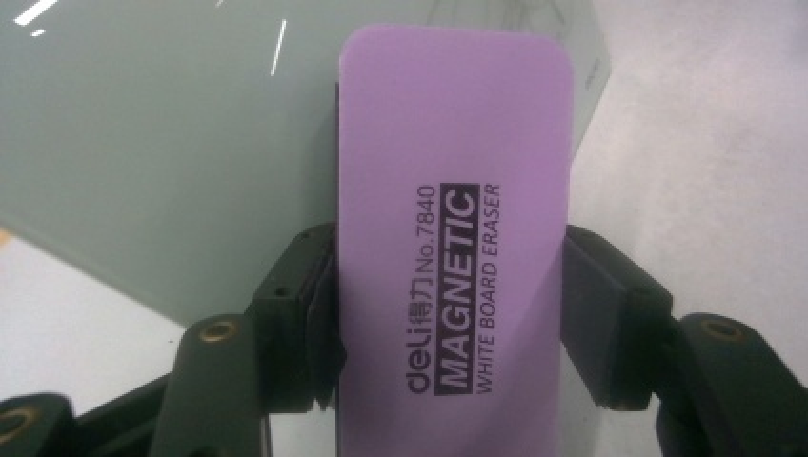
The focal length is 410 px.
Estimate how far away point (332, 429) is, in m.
0.151
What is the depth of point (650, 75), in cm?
21.3
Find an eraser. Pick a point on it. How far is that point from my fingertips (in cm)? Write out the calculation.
Where the fingertips would meet: at (441, 252), depth ≈ 11.2 cm
Eraser: at (456, 96), depth ≈ 7.9 cm
Forward = object depth - fingertip depth = 7.9 - 11.2 = -3.3 cm
Right of the fingertips ≈ 0.0 cm
Down from the fingertips ≈ -3.2 cm
Straight-line distance = √(forward² + right² + down²) = √((-3.3)² + 0.0² + (-3.2)²) = 4.6 cm
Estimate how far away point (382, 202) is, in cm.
7.6
